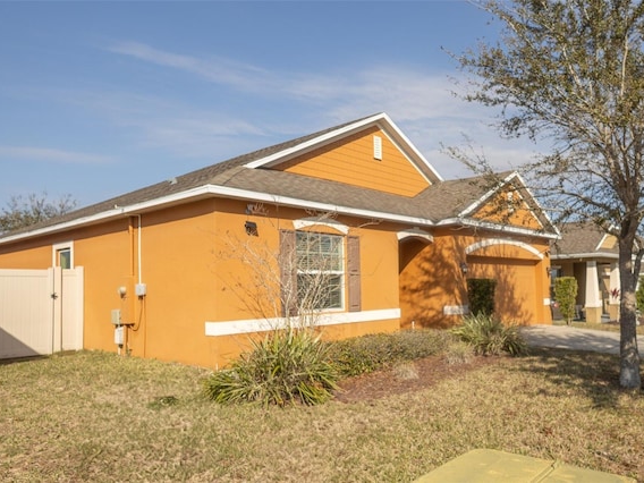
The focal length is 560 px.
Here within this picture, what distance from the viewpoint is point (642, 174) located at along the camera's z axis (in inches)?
336

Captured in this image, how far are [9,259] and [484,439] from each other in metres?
17.3

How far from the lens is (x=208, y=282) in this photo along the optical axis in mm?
10690

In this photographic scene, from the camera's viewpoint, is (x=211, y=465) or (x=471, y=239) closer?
(x=211, y=465)

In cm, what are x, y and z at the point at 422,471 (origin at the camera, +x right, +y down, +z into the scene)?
(94, 215, 528)

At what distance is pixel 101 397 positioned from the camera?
857 centimetres

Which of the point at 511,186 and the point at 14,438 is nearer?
the point at 14,438

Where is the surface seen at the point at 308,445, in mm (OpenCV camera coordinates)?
(-142, 2229, 6194)

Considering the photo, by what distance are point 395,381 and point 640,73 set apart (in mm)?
6174

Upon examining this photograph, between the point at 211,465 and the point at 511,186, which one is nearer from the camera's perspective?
the point at 211,465

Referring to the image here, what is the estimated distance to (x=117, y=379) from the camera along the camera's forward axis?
9933 mm

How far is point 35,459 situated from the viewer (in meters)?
5.79

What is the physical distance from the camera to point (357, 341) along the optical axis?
1066cm

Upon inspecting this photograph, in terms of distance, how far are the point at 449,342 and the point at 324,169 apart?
5.69 m

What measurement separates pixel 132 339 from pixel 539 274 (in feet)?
46.1

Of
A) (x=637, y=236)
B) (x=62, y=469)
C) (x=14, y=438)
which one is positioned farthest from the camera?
(x=637, y=236)

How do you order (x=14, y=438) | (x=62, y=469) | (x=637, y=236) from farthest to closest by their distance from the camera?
(x=637, y=236)
(x=14, y=438)
(x=62, y=469)

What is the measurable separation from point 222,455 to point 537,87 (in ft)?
22.8

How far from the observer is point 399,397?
8.41m

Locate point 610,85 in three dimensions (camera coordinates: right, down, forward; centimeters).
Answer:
(423, -228, 816)

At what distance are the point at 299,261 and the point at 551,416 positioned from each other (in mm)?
5694

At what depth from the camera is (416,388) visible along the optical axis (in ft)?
29.7

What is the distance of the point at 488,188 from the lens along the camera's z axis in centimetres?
1011
